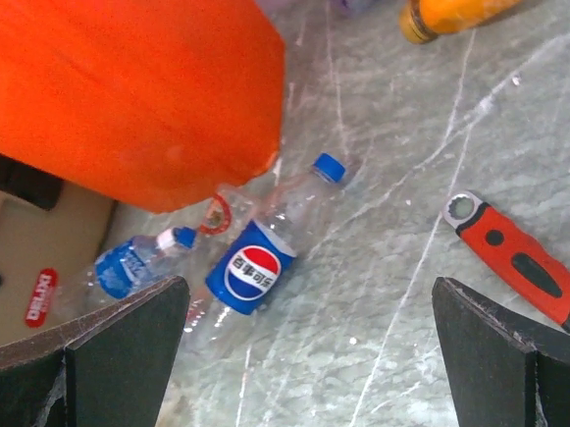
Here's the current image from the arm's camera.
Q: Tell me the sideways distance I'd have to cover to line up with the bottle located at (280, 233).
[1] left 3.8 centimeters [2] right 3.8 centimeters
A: 1
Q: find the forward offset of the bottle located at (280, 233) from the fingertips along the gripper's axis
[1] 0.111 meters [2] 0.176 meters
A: 2
